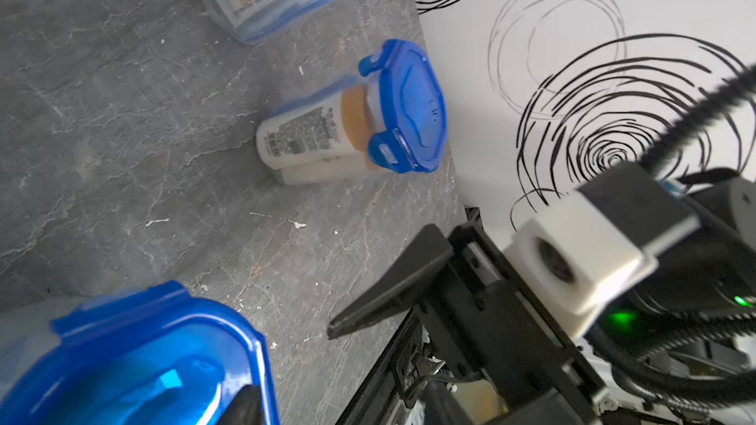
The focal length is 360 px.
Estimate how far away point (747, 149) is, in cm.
49.4
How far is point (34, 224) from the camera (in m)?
0.20
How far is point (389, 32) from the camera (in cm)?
53.1
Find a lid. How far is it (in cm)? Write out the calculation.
Location: (407, 149)
Opposite edges: (396, 39), (411, 169)
Apparent span = sqrt((411 - 396)**2 + (169 - 39)**2) = 131 px
Real span ~ 8.3 cm
Depth = focal length * real span / apparent span = 360 * 8.3 / 131 = 22.8 cm
